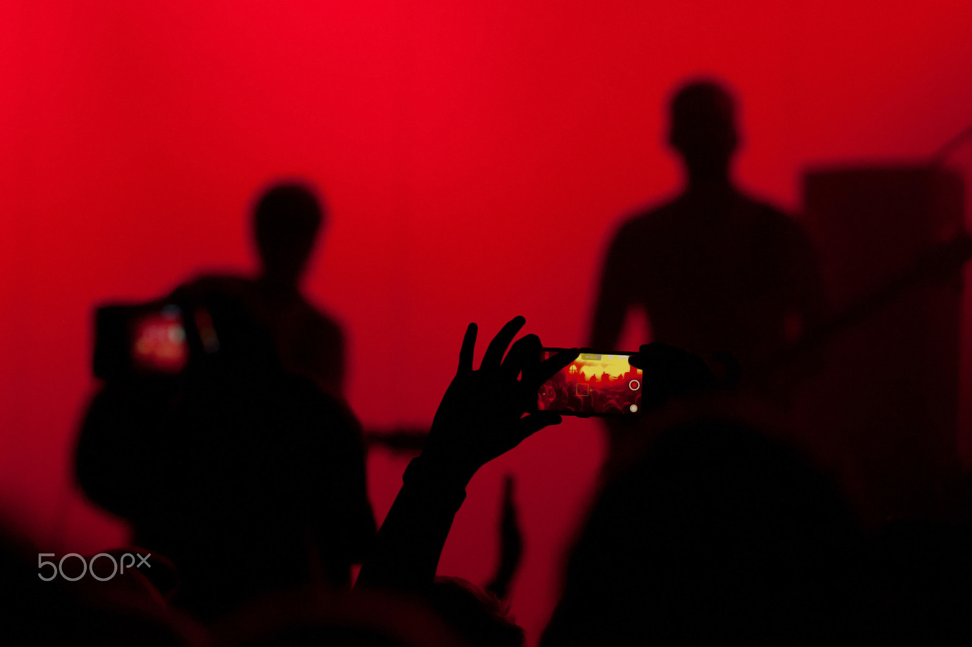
The blurred silhouette of standing man at (711, 252) lies at roughly 2.5 m from the camera.
From where the picture was taken, the smartphone at (592, 386) is about 1.7 m away.
As for the spot at pixel (786, 106) and the spot at pixel (816, 554), the farther away is the spot at pixel (786, 106).
The distance separating the smartphone at (592, 386) and the spot at pixel (786, 106) is roughly 1.1 m.
Seen from the camera, the spot at pixel (604, 165) lies at a depth of 2.6 m.
The spot at pixel (785, 194) is at a depth of 2.5 m.
